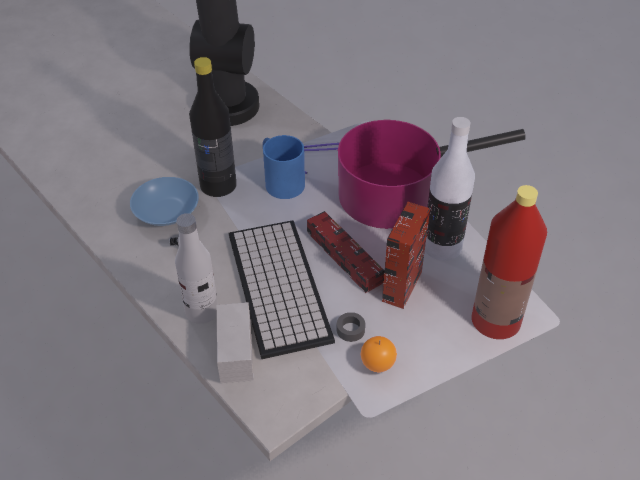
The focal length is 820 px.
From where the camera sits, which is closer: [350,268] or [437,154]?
[350,268]

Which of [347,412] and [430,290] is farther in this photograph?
[347,412]

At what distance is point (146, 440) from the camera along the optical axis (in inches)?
86.77

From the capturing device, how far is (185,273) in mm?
1359

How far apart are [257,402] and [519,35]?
2648 mm

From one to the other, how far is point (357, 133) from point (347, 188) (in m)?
0.14

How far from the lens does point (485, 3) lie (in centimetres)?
370.8

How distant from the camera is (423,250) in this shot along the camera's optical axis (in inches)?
58.27

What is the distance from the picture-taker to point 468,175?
141.9cm

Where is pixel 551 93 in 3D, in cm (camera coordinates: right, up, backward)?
(91.6, 57.9, -324.7)

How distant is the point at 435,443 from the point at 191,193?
3.311 ft

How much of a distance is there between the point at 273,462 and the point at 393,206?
91.6 cm

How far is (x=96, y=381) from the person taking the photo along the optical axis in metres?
2.33

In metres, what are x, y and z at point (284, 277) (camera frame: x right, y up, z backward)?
(-0.065, -0.069, -1.506)

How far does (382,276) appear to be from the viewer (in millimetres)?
1499

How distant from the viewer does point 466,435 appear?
2.21 meters

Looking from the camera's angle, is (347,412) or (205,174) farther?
(347,412)

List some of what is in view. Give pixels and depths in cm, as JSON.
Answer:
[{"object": "mug", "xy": [284, 173], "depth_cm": 162.1}, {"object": "keyboard", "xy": [280, 290], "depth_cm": 148.9}]
